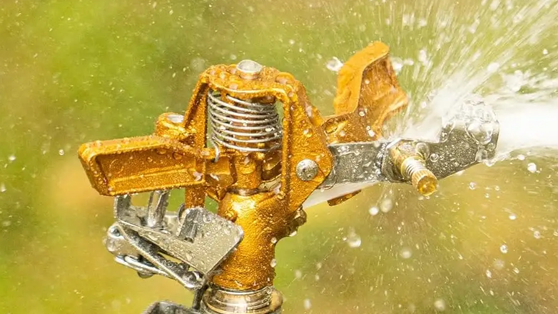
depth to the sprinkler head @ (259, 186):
52 cm.
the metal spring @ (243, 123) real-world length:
2 cm.
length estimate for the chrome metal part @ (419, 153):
5 cm.
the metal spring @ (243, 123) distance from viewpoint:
51 cm.
